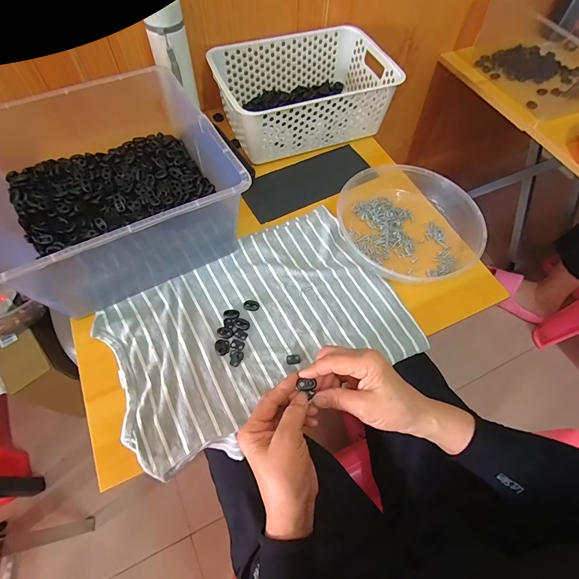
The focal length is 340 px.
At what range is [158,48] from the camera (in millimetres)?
538

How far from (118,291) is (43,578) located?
0.69 meters

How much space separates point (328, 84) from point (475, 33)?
1.452 ft

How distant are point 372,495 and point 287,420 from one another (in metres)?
0.30

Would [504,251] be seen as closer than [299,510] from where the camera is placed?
No

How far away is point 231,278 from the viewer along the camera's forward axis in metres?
0.50

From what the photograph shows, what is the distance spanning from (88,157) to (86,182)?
0.06m

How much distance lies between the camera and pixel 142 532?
2.537 feet

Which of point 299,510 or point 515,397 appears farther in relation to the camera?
point 515,397

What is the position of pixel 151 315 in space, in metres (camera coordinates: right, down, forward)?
(-0.190, 0.036, 0.468)

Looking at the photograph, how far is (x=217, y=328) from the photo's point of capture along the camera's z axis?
1.519 ft

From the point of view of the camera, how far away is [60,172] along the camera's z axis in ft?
1.69

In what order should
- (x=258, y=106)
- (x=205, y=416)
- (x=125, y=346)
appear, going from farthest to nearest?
(x=258, y=106) > (x=125, y=346) > (x=205, y=416)

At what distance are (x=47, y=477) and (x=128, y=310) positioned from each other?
0.66 metres

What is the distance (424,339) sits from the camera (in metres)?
0.47

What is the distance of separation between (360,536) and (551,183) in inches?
47.09

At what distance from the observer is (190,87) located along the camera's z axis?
0.59 m

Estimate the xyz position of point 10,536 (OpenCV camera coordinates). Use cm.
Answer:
(-60.3, 53.2, 73.3)

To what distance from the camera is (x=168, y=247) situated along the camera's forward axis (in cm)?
51.1

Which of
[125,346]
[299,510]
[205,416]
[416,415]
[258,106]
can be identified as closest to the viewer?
[299,510]

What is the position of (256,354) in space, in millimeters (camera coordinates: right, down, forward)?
(-44, 86, 449)

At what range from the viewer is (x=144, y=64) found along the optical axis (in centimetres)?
58.6

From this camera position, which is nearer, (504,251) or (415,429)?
(415,429)
